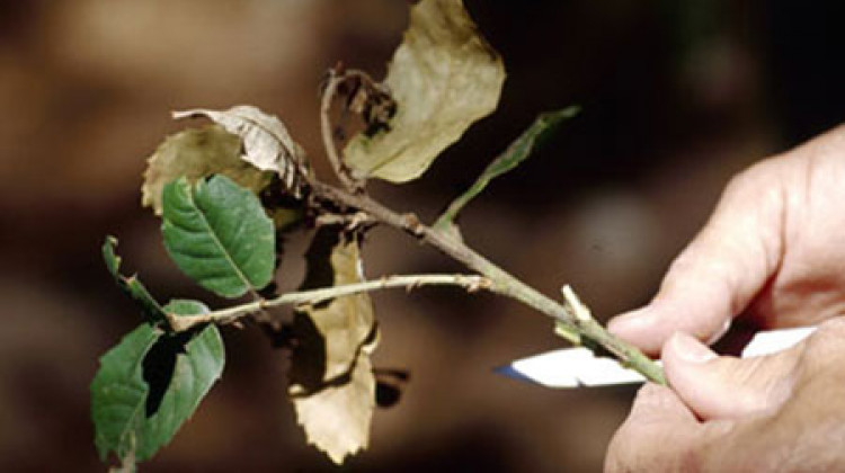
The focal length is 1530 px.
Does the branch near (503, 280) lie beyond 90 cm of the camera?
No.
How much is the distance from the knife near (613, 372) to the branch near (503, 280)?
5 cm.
In terms of distance from the camera, does the surface at (772, 189) exceed the surface at (345, 223)?
Yes.
